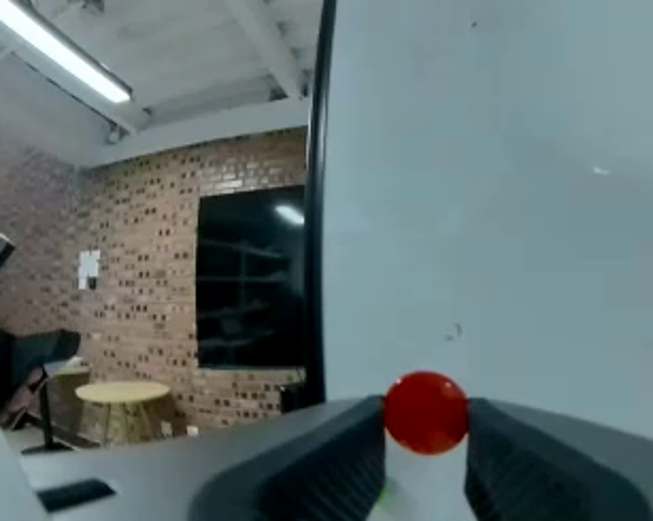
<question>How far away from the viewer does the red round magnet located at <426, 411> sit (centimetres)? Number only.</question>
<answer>9.9</answer>
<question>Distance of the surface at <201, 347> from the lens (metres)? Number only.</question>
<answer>1.312</answer>
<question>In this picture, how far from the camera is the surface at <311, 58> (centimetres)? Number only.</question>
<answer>210.8</answer>
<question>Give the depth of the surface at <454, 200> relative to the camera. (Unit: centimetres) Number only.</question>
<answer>15.3</answer>
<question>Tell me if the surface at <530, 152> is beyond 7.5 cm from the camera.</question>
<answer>yep</answer>
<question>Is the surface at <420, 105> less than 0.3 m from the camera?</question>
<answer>yep</answer>
